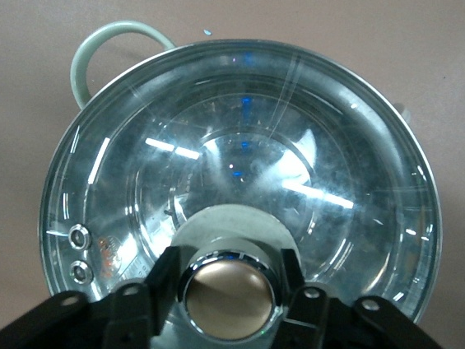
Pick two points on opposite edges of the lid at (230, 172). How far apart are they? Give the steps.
Physical size ≈ 22.5 cm
Edges: (51, 162), (433, 185)
Size in the image = √((433 − 51)² + (185 − 162)²) = 383 px
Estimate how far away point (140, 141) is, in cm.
21.5
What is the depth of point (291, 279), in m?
0.129
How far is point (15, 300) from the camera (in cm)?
34.3
